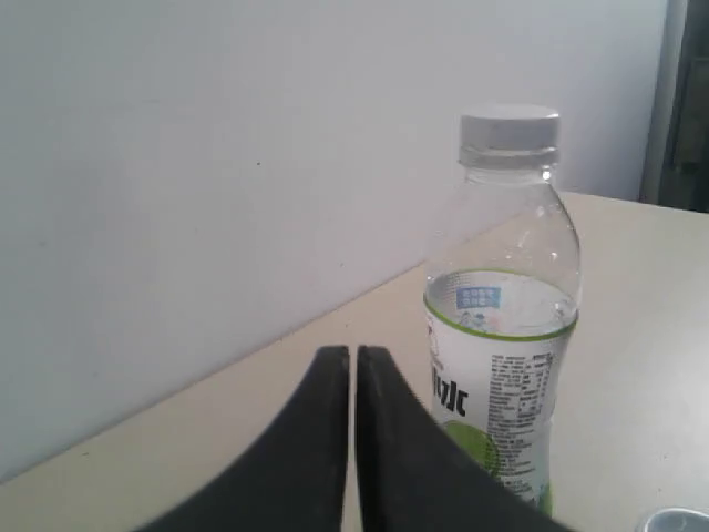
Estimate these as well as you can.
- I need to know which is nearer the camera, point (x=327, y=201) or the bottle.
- The bottle.
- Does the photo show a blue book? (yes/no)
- No.
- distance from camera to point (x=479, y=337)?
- About 23.7 cm.
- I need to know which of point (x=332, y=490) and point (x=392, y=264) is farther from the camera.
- Point (x=392, y=264).
